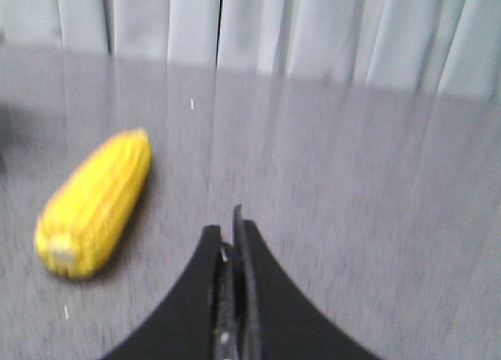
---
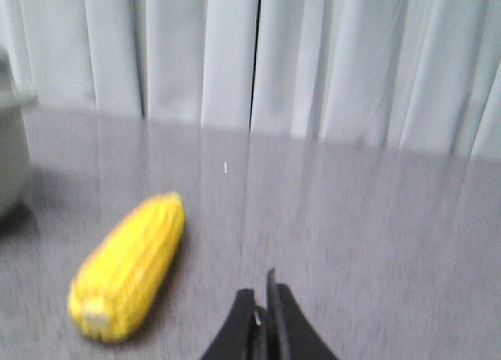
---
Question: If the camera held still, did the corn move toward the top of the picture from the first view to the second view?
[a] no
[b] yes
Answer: [a] no

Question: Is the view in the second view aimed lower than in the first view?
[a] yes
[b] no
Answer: [b] no

